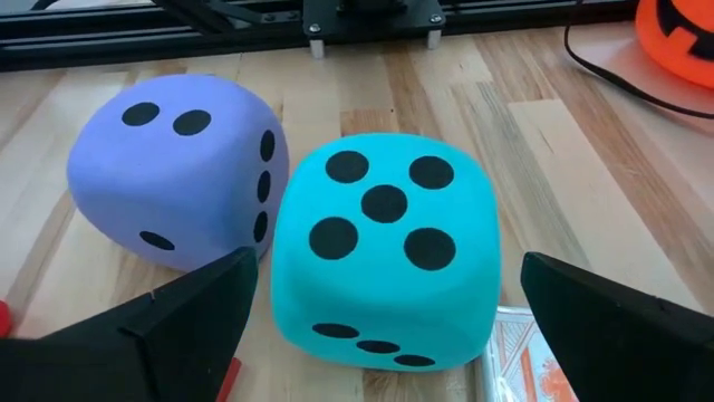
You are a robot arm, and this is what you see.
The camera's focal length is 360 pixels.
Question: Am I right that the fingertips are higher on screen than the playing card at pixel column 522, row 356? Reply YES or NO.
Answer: YES

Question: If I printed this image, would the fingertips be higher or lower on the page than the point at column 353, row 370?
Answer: higher

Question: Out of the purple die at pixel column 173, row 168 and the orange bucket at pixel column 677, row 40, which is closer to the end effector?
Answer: the purple die

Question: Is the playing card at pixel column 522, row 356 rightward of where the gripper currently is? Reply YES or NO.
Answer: YES

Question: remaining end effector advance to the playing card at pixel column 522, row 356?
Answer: about 2.6 cm

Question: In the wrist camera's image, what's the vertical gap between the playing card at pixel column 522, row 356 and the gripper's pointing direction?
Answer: down 6.1 cm

